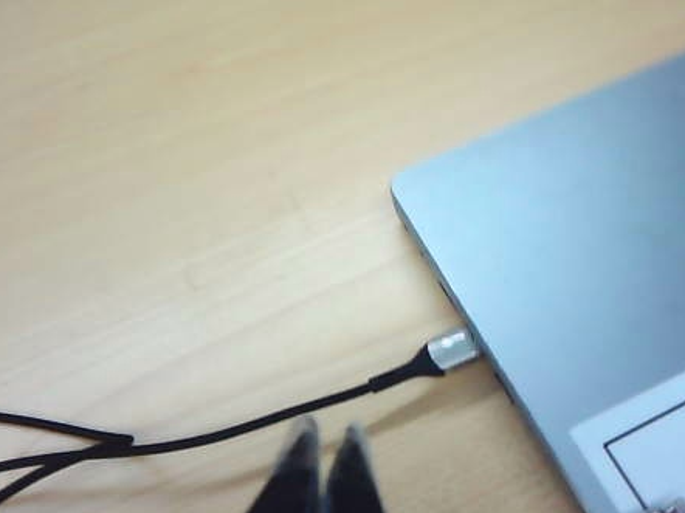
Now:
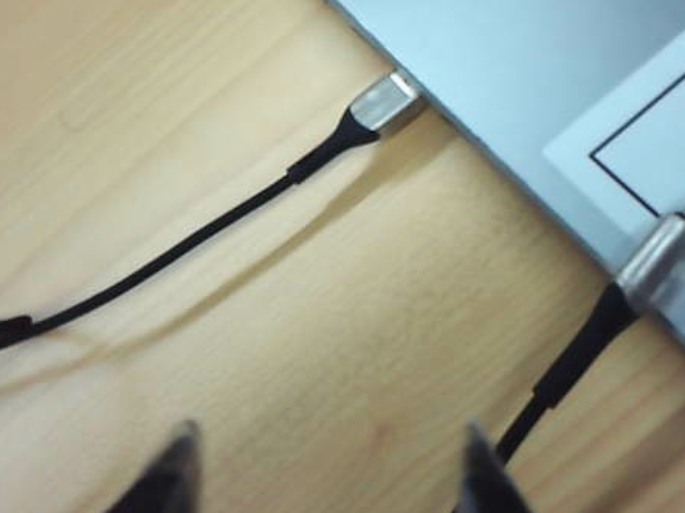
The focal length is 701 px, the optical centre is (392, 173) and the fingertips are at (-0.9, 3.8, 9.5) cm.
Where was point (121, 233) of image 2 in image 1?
[212, 386]
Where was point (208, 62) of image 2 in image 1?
[316, 267]
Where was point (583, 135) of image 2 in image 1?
[601, 428]
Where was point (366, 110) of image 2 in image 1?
[440, 352]
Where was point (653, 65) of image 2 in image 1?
[657, 391]
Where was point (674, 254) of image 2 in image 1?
out of view
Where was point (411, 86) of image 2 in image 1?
[477, 343]
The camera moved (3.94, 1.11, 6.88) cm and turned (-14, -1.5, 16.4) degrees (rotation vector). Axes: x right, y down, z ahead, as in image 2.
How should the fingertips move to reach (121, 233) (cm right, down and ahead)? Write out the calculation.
In image 1: (212, 386)
Lens distortion: small
With the camera's turn undone = (212, 386) rotated by (14, 1.5, -16.4) degrees = (280, 247)
Disparity in x = 280 - 121 = 159 px
Pixels from centre = 280 - 392 = -112 px
Depth = (focal length * move right - pixels from centre * move ahead) / disparity = (701 * 3.94 - (-112) * 6.88) / 159 = (2761.94 - (-770.56)) / 159 = 3532.5 / 159 = 22.2 cm
Right of the camera = (x - centre x) * depth / focal length = (121 - 392) * 22.2 / 701 = -8.6 cm
Down from the camera = (y - centre y) * depth / focal length = (233 - 173) * 22.2 / 701 = 1.9 cm
Offset = (right, down, depth) - fingertips = (-8.6, 1.9, 22.2) - (-0.9, 3.8, 9.5) = (-7.7, -1.9, 12.7) cm
If I closed now, would that point be between the fingertips? no
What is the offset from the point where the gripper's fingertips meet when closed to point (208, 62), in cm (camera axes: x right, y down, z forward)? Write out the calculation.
In image 1: (316, 267)
Lens distortion: small
With the camera's turn undone = (316, 267) rotated by (14, 1.5, -16.4) degrees = (340, 112)
Disparity in x = 340 - 208 = 132 px
Pixels from centre = 340 - 392 = -52 px
Depth = (focal length * move right - pixels from centre * move ahead) / disparity = (701 * 3.94 - (-52) * 6.88) / 132 = (2761.94 - (-357.76)) / 132 = 3119.7 / 132 = 23.6 cm
Right of the camera = (x - centre x) * depth / focal length = (208 - 392) * 23.6 / 701 = -6.2 cm
Down from the camera = (y - centre y) * depth / focal length = (62 - 173) * 23.6 / 701 = -3.7 cm
Offset = (right, down, depth) - fingertips = (-6.2, -3.7, 23.6) - (-0.9, 3.8, 9.5) = (-5.3, -7.5, 14.1) cm
If I closed now, would that point be between the fingertips? no
